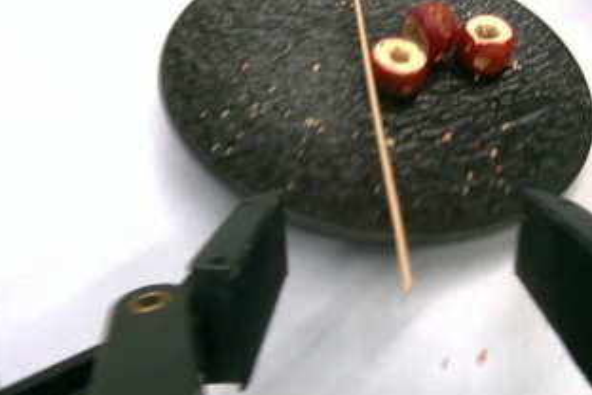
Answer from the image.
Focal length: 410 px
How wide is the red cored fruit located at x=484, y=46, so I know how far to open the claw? around 1.1 inches
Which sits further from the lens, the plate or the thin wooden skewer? the plate
